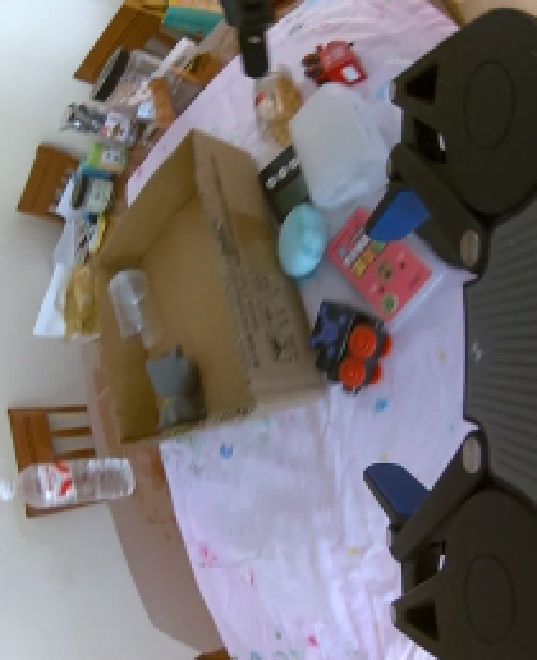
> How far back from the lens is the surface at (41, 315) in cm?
51.8cm
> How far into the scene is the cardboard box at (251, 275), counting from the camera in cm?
25.0cm
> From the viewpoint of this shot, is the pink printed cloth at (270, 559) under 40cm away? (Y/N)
Y
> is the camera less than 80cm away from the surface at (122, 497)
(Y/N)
Y
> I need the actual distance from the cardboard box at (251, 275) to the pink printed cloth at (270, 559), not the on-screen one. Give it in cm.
26.0cm
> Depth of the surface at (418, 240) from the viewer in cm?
21.2cm
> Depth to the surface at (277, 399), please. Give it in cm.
21.9cm
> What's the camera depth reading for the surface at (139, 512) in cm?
48.9cm
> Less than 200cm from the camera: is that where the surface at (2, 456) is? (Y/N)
Y
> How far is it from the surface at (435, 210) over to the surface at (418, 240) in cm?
15.7cm
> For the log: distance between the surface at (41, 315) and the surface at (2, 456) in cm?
81.1cm
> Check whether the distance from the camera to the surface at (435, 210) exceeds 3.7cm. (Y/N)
Y
